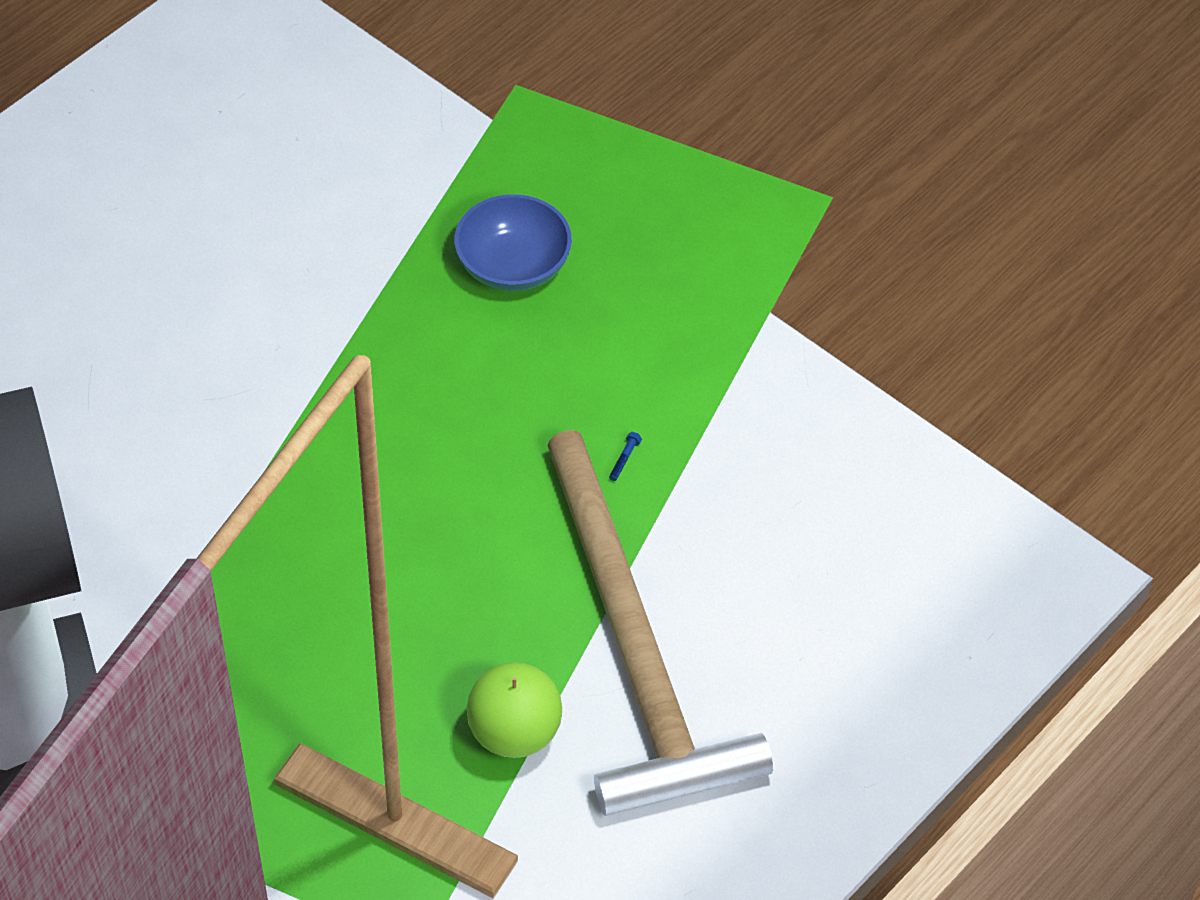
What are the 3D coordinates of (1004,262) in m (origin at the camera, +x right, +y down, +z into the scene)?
(0.446, -0.207, 3.260)

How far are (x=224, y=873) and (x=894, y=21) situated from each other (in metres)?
2.109

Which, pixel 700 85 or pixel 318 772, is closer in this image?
pixel 318 772

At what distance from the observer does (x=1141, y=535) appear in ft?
10.003

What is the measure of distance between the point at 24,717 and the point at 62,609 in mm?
286

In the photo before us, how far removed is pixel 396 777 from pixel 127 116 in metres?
0.640

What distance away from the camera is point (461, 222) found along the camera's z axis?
210.4 cm

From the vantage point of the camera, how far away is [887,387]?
315.5 cm

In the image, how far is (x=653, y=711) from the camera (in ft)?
6.154

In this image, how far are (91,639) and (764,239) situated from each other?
0.568m

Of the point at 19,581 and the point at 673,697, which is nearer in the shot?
the point at 19,581

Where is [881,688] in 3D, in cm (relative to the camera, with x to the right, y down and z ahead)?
(18.2, 15.5, 191.7)

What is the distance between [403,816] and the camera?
1.841 metres

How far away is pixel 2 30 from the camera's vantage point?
343.5 cm

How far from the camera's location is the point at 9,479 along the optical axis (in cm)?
145.7

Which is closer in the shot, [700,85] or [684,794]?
[684,794]

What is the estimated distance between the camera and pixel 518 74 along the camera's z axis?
3410 millimetres
